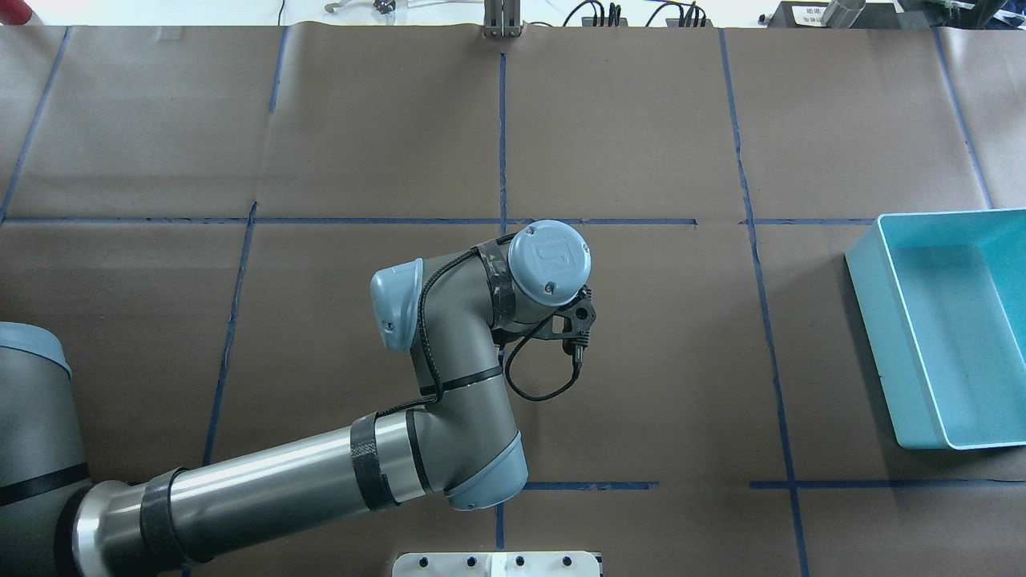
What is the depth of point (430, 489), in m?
0.478
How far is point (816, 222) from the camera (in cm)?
90.1
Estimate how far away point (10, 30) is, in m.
1.027
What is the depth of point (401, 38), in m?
1.030
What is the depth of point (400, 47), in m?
1.023
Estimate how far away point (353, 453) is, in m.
0.463
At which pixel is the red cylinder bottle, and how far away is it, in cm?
(12, 12), 114.1 cm
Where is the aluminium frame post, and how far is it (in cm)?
(501, 18), 99.1 cm
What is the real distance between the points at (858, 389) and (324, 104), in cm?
96.4
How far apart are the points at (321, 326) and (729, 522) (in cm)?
63.0
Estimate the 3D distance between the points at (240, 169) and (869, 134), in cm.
107.3
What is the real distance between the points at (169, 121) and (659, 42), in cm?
87.7
